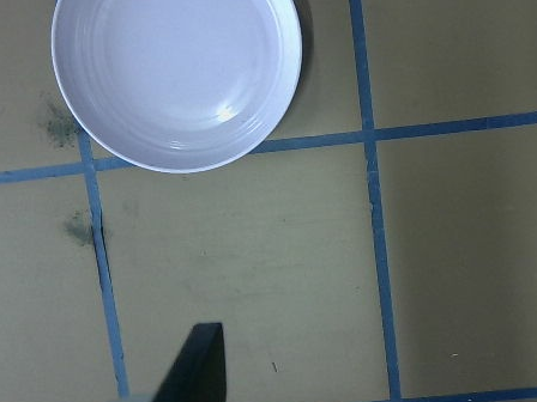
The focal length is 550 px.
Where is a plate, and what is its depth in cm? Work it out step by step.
Pixel: (176, 28)
Edge pixels: (52, 44), (301, 44)
Size in pixels = 301 - 52 = 249 px
True size: about 19.9 cm
Depth = focal length * true size / size in pixels = 550 * 19.9 / 249 = 44.0 cm
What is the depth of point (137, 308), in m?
0.487
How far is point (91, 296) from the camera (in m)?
0.487
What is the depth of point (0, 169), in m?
0.478
